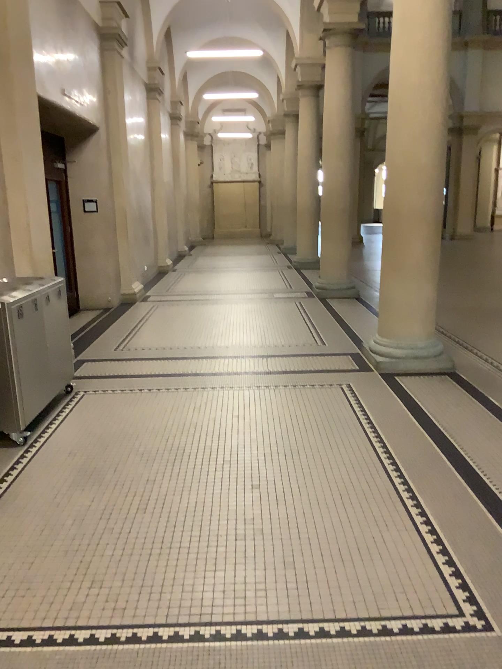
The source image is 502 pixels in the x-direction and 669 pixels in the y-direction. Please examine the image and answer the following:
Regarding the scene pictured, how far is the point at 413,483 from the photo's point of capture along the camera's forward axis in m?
3.12

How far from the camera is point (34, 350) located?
12.9ft

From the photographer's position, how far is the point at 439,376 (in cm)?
493

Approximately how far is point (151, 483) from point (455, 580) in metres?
1.68

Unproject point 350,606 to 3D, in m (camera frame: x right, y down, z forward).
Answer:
(0.40, 1.11, 2.21)

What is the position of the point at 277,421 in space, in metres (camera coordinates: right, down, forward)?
(0.20, 0.69, 4.09)

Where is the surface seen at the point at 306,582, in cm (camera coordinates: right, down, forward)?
(24, 108, 235)

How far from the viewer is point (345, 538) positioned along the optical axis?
264 centimetres

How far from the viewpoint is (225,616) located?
216 cm

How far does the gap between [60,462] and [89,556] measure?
41.0 inches

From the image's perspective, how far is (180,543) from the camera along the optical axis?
8.66 ft

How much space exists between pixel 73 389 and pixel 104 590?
2678 mm

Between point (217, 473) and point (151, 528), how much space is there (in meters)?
0.64

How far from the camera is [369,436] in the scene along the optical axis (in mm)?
3746

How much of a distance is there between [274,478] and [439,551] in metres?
1.02

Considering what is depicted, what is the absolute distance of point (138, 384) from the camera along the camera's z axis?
4.91 metres

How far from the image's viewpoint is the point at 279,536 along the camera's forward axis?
2.68 meters
